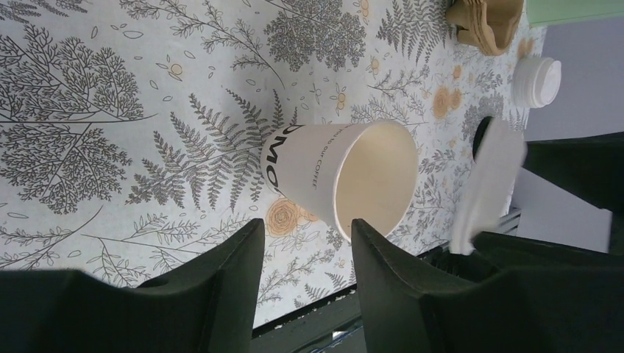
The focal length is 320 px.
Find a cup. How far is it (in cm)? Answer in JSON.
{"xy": [363, 191], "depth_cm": 25.9}
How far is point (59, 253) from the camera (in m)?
0.201
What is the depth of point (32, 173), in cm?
18.4
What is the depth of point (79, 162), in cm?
19.7
